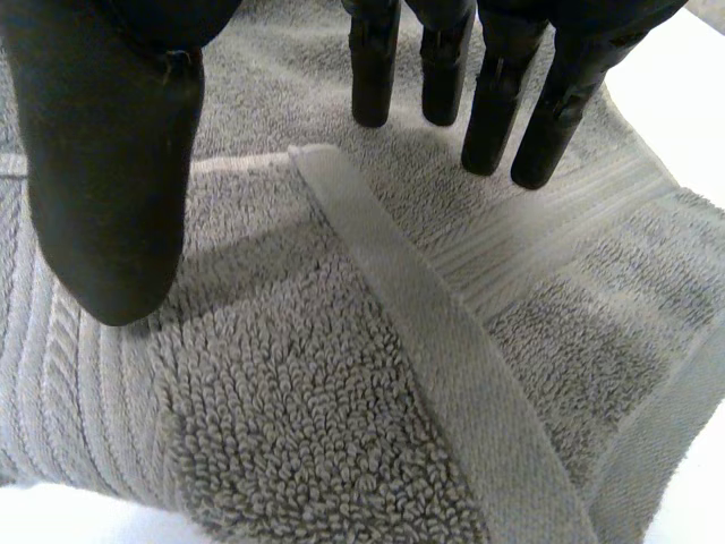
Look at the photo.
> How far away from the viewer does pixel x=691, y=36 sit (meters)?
0.458 m
